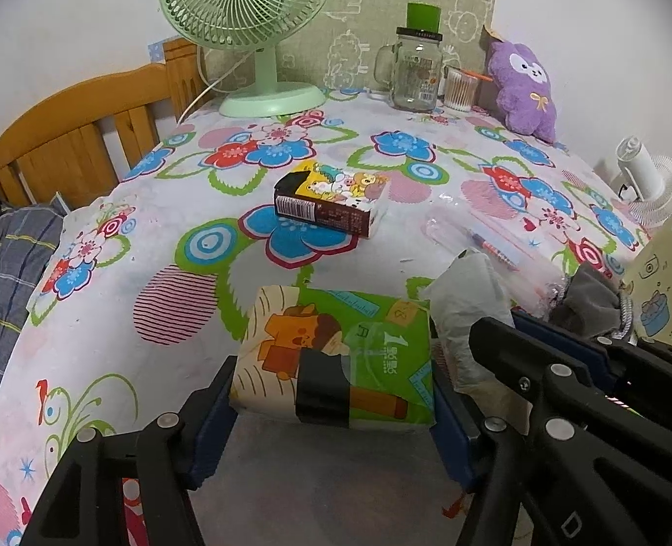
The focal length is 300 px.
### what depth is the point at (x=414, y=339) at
That's 10.5 centimetres.

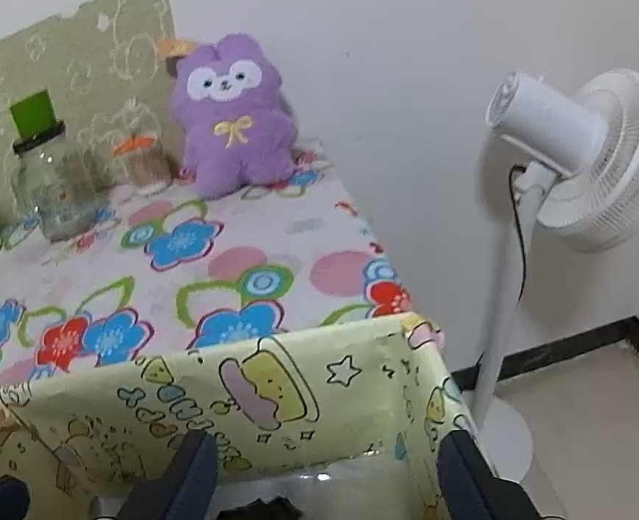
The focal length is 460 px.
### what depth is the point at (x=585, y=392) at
That's 103.4 centimetres.

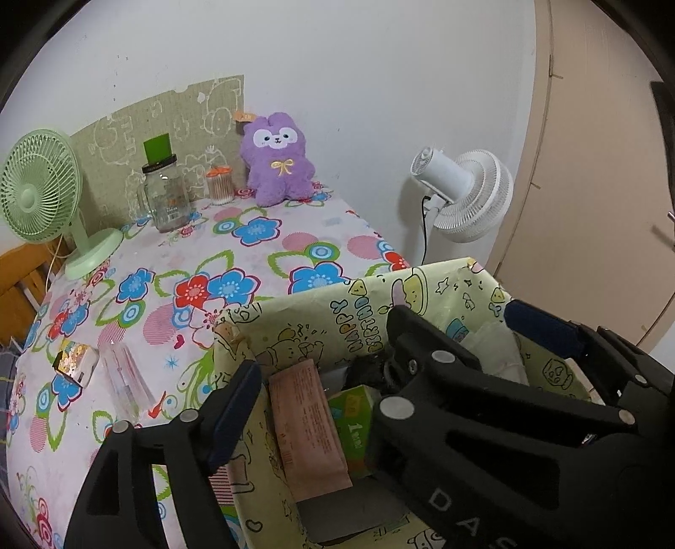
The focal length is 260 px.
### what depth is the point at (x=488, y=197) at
That's 52.2 centimetres.

